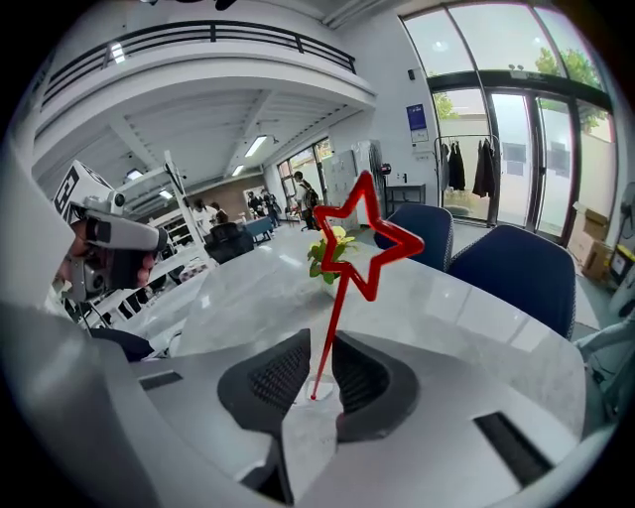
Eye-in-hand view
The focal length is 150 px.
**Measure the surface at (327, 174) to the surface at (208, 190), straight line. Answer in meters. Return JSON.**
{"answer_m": 5.39}

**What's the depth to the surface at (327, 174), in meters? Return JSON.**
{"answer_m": 3.97}

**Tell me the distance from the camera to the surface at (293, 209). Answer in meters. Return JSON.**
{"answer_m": 6.26}

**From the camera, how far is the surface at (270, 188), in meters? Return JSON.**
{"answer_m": 6.35}

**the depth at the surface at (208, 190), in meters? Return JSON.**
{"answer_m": 5.45}

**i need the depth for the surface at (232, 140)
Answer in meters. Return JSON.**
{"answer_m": 3.09}

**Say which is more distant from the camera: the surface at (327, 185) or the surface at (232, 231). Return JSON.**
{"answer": "surface at (327, 185)"}

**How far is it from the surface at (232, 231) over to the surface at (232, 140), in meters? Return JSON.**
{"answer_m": 3.46}

